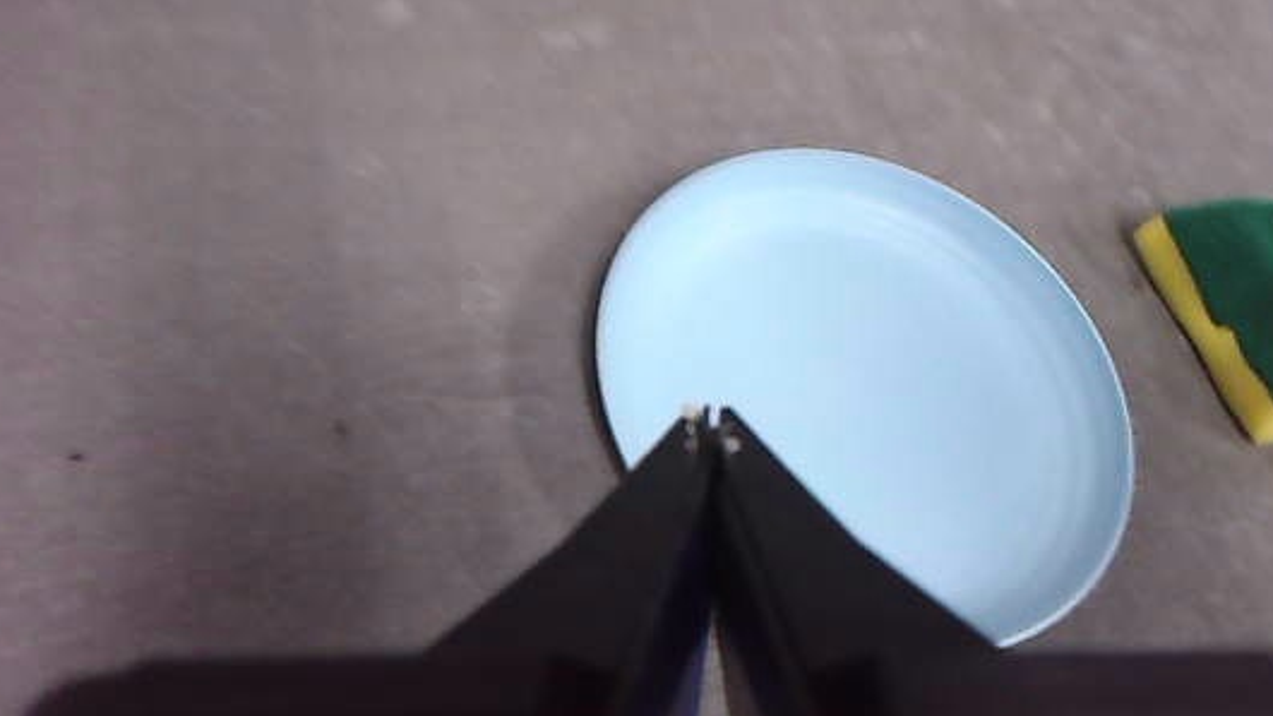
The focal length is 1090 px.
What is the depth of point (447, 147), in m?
0.434
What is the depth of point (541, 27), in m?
0.489
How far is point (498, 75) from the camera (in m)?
0.465
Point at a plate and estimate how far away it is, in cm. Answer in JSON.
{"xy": [827, 294], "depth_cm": 43.4}
